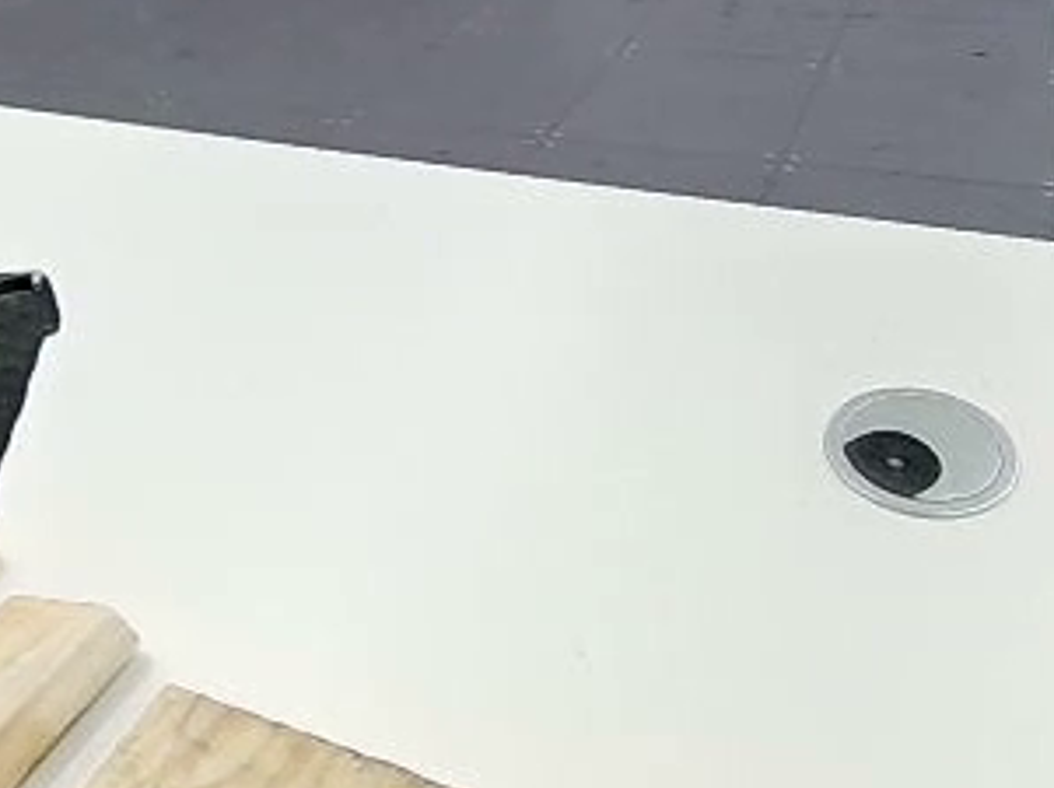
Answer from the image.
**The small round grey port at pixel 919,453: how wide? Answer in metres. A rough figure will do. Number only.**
0.06

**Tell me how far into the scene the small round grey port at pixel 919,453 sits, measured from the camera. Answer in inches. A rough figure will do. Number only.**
13

